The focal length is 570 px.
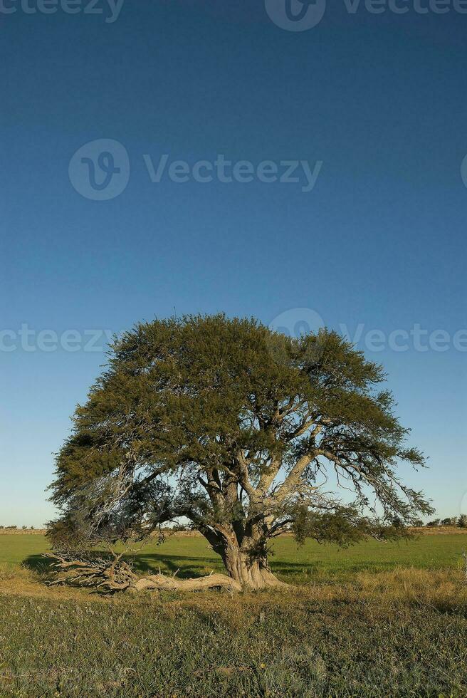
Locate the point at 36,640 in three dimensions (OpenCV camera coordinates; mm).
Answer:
(-3938, 5832, 11430)

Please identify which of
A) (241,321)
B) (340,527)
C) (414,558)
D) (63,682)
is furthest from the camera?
(414,558)

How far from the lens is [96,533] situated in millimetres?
24797

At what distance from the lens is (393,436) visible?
1037 inches

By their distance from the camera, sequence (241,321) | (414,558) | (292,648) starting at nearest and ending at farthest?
(292,648) < (241,321) < (414,558)

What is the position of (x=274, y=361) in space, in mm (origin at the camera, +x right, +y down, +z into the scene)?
(1857, 565, 25922)

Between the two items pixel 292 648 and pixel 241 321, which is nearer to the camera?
pixel 292 648

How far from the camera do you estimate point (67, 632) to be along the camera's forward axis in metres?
12.3

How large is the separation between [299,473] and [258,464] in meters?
3.01

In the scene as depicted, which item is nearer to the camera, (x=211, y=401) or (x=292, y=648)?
(x=292, y=648)

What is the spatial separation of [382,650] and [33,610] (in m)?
10.7

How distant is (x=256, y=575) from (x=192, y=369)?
30.7 feet

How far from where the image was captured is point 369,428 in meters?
26.0

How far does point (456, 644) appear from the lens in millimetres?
10148

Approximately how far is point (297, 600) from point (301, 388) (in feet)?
31.0

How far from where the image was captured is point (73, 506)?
81.9ft

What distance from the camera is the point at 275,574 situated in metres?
32.0

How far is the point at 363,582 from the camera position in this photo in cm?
2211

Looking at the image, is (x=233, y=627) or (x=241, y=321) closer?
(x=233, y=627)

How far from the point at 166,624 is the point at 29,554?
4447cm

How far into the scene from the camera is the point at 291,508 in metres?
22.9

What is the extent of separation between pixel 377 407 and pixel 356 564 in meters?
18.6

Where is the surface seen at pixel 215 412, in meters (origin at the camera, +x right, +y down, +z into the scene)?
(-0.76, 2.66, 23.83)
